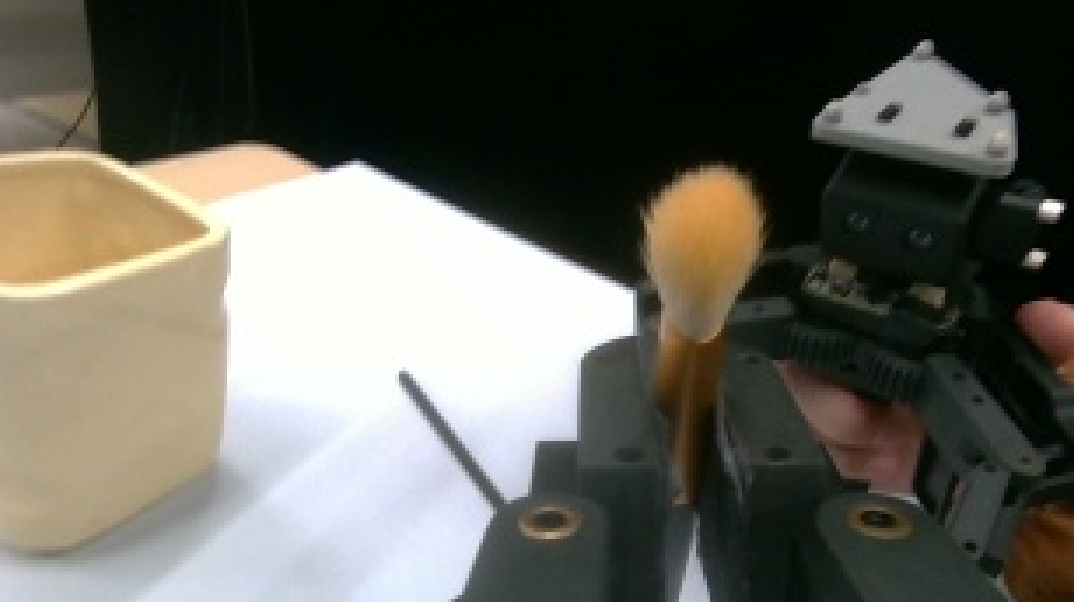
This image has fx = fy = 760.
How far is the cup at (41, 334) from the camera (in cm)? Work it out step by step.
Physical span ~ 13.5 cm
Opposite edges: (41, 155), (41, 547)
Span in pixels = 547 - 155 = 392 px
Depth = focal length * physical span / span in pixels = 760 * 13.5 / 392 = 26.2 cm
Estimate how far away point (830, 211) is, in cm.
24.0
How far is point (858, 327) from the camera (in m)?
0.240
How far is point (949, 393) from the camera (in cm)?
21.2
